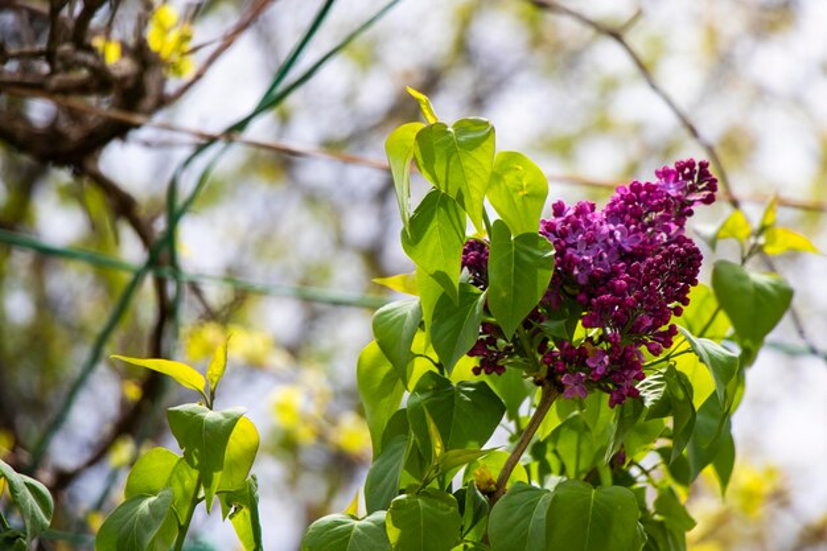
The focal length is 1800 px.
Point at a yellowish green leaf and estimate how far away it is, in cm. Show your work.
Location: (169, 370)
Edge pixels: (114, 354), (205, 383)
Size in pixels = √((205 - 114)² + (383 - 354)²) = 96 px
Physical size ≈ 4.4 cm
Distance from the camera = focal length × physical size / size in pixels = 1800 × 4.4 / 96 = 82.5 cm
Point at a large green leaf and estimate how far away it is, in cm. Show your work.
Location: (517, 275)
Edge pixels: (509, 337), (522, 234)
Size in pixels = √((522 - 509)² + (337 - 234)²) = 104 px
Physical size ≈ 4.6 cm
Distance from the camera = focal length × physical size / size in pixels = 1800 × 4.6 / 104 = 79.6 cm
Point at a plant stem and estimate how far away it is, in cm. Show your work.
Location: (526, 438)
Edge pixels: (492, 505), (552, 383)
Size in pixels = √((552 - 492)² + (505 - 383)²) = 136 px
Physical size ≈ 6.3 cm
Distance from the camera = focal length × physical size / size in pixels = 1800 × 6.3 / 136 = 83.4 cm
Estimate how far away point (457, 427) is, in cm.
84.0
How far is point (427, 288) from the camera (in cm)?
83.3
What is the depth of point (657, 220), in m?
0.842
